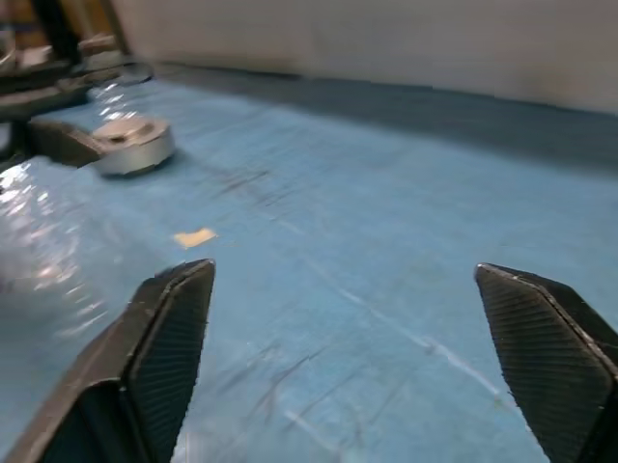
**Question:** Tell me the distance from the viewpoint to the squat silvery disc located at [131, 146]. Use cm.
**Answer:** I'd estimate 41.7 centimeters.

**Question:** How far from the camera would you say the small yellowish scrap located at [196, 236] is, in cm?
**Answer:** It's 31.3 centimeters away.

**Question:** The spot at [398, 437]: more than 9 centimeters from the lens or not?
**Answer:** yes

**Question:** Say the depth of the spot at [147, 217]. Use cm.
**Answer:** Estimated at 35.0 centimeters.

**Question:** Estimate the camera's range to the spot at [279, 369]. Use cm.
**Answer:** It's 19.9 centimeters away.

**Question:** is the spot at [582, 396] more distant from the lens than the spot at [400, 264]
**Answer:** no

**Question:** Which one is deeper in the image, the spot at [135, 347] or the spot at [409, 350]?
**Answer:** My answer is the spot at [409, 350].

